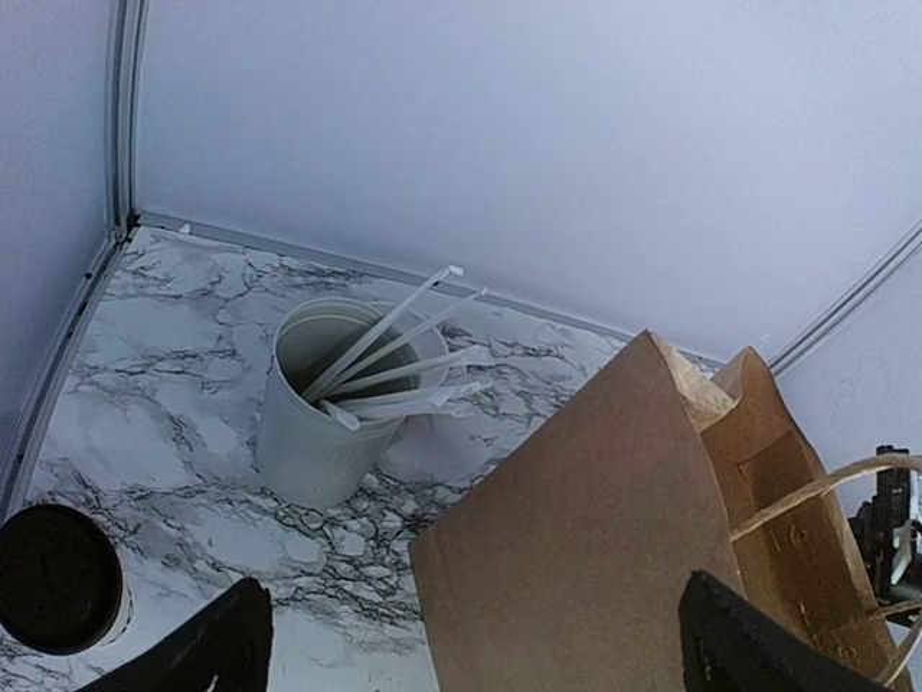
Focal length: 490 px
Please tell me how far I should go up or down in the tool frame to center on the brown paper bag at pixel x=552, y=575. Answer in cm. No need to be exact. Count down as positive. 12
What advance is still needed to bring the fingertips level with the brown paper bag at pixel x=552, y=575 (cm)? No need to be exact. 10
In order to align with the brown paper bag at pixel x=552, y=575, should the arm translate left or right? right
